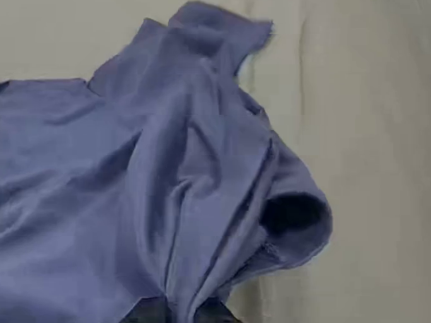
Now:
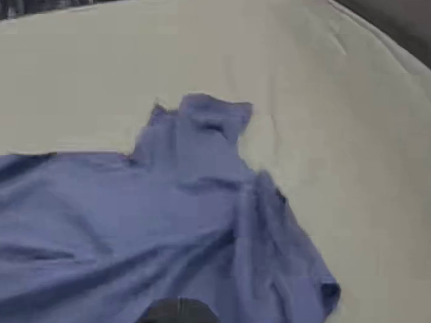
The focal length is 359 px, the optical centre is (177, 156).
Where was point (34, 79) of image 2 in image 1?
[16, 8]
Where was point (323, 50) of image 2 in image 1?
out of view
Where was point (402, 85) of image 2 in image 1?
out of view
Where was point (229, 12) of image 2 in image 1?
out of view
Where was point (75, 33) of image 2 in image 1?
out of view
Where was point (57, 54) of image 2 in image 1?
out of view
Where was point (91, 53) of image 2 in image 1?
out of view
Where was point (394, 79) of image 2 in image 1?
out of view
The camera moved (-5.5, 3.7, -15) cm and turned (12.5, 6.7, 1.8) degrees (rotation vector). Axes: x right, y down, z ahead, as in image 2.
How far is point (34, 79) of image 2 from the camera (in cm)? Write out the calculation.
Match in image 1: (16, 8)
Lens distortion: too large to triangulate
Depth by eye ≈ 72.7 cm
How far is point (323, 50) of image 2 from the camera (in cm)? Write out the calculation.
Match in image 1: out of view, so can't triangulate
Depth by eye ≈ 71.3 cm
